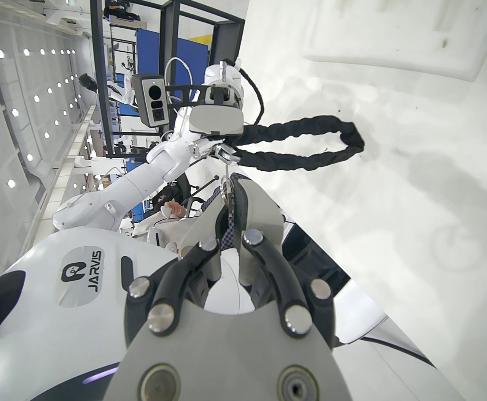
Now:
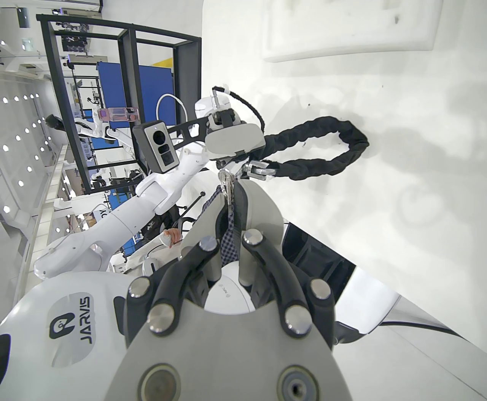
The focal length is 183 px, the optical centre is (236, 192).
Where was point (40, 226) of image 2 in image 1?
[59, 179]
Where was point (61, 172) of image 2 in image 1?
[86, 131]
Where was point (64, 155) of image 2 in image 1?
[91, 114]
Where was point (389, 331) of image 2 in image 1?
[369, 347]
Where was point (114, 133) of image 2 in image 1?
hidden
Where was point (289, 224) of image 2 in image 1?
[294, 224]
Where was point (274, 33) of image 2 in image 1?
[318, 32]
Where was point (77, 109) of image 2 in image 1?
[110, 72]
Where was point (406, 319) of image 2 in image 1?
[388, 340]
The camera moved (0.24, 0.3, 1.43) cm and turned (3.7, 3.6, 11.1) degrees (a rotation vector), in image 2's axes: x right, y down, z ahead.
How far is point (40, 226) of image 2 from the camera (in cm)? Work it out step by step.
In image 1: (59, 179)
Lens distortion: too large to triangulate
Estimated depth ≈ 375.6 cm
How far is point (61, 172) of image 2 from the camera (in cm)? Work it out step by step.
In image 1: (86, 131)
Lens distortion: too large to triangulate
Estimated depth ≈ 469.7 cm
